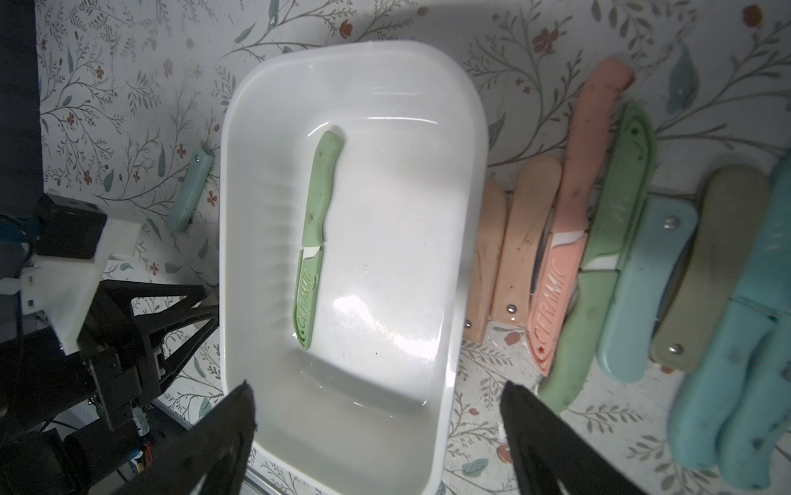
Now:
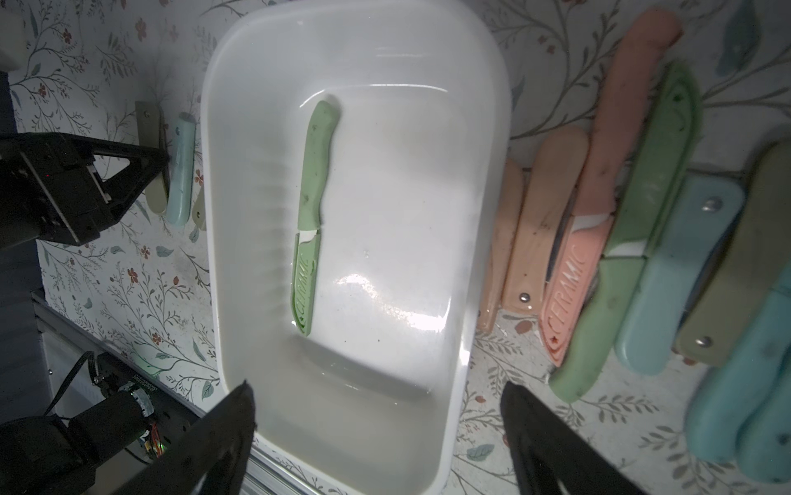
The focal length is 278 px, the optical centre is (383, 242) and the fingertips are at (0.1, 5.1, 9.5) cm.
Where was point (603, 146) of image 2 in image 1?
[574, 172]
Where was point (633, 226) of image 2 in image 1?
[605, 242]
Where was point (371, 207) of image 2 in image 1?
[370, 225]
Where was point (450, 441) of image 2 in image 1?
[441, 447]
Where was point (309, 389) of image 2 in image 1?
[307, 401]
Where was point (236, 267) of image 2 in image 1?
[243, 280]
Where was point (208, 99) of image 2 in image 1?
[229, 128]
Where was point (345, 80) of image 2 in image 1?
[349, 113]
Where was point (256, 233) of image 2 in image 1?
[262, 248]
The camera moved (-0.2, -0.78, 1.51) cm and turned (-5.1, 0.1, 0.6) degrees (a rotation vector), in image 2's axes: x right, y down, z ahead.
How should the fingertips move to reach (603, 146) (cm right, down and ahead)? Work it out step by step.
Same point in image 1: (574, 172)
Lens distortion: small
Without the rotation = (574, 172) rotated by (5.1, -0.1, -0.6) degrees = (578, 143)
Shift in x = 578 - 603 = -25 px
Pixels from centre = 578 - 383 = 195 px
Depth = (focal length · move right - pixels from centre · move ahead) / shift = (278 · (-0.2) - 195 · 1.51) / (-25) = (-55.6 - 294.45) / (-25) = -350.05 / (-25) = 14.0 cm
Right of the camera ≈ 11.2 cm
Down from the camera ≈ -4.5 cm
Offset = (right, down, depth) - fingertips = (11.2, -4.5, 14.0) - (0.1, 5.1, 9.5) = (11.1, -9.6, 4.5) cm
Would closing now pinch that exact spot? no
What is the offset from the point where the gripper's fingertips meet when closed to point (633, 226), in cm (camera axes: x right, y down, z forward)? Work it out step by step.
Same point in image 1: (605, 242)
Lens distortion: small
Without the rotation = (605, 242) rotated by (5.1, -0.1, -0.6) degrees = (605, 215)
Shift in x = 605 - 633 = -28 px
Pixels from centre = 605 - 383 = 222 px
Depth = (focal length · move right - pixels from centre · move ahead) / shift = (278 · (-0.2) - 222 · 1.51) / (-28) = (-55.6 - 335.22) / (-28) = -390.82 / (-28) = 14.0 cm
Right of the camera ≈ 12.7 cm
Down from the camera ≈ -0.7 cm
Offset = (right, down, depth) - fingertips = (12.7, -0.7, 14.0) - (0.1, 5.1, 9.5) = (12.6, -5.8, 4.5) cm
Would closing now pinch that exact spot? no
